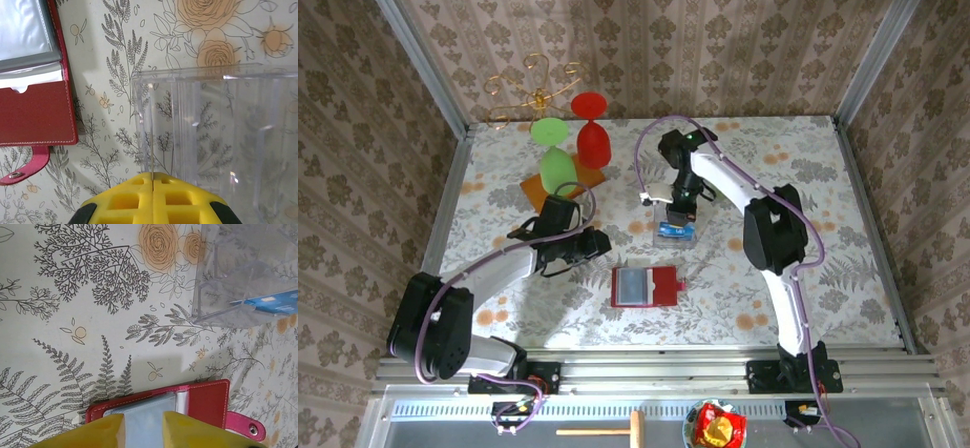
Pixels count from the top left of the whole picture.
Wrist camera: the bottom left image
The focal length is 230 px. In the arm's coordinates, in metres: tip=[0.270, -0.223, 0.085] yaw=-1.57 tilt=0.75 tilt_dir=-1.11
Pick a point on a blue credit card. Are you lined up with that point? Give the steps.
Blue credit card: pixel (271, 302)
Spot straight below the gripper: (72, 382)
Gap right in the image: about 0.144 m
Gap up in the image: about 0.048 m
Image right, in the arm's axes = (cos(yaw), sin(yaw)) = (cos(-1.57), sin(-1.57)) = (0.001, -1.000)
Image up, in the arm's axes = (-sin(yaw), cos(yaw)) = (1.000, 0.001)
Move = gap right * image right + gap up * image up = 0.144 * (0.001, -1.000) + 0.048 * (1.000, 0.001) = (0.048, -0.144) m
Target = tip + move = (0.270, -0.223) + (0.048, -0.144) = (0.318, -0.367) m
Distance to move = sqrt(0.048^2 + (-0.144)^2) = 0.152 m
Lined up (within 0.02 m)? 0.152 >= 0.02, so no
